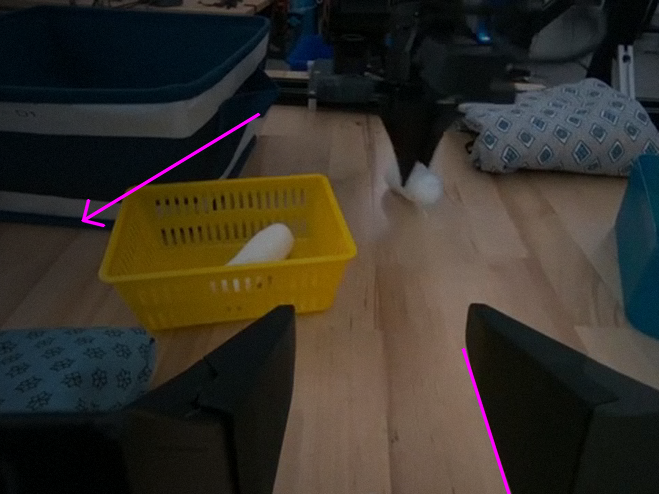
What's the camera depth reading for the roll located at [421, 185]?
41.5 centimetres
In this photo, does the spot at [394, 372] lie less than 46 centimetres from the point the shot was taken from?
yes
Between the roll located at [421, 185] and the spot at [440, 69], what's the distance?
11.3 centimetres
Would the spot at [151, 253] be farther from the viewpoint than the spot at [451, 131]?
no
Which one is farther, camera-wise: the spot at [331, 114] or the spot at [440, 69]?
the spot at [331, 114]
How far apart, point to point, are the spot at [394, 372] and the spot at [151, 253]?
20.4 centimetres
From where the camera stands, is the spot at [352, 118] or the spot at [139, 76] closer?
the spot at [139, 76]
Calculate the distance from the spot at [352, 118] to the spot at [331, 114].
3.4 centimetres
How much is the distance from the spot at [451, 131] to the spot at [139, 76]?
41.0 centimetres
